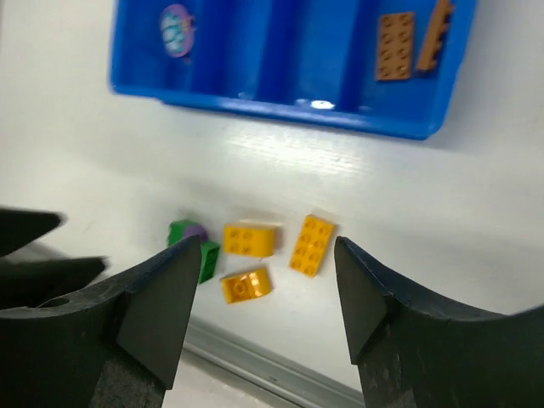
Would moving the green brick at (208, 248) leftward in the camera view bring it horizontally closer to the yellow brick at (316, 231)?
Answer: No
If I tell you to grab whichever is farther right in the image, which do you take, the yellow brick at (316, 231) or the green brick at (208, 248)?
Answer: The yellow brick
